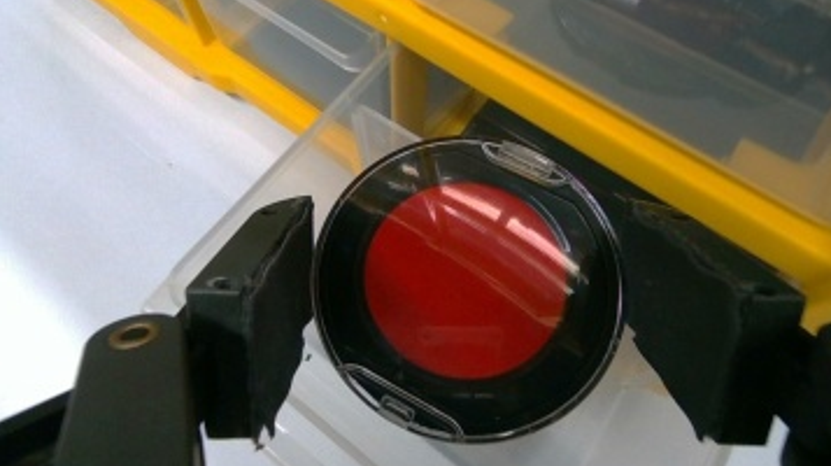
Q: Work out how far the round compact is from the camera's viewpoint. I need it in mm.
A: 84 mm
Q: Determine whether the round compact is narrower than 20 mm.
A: no
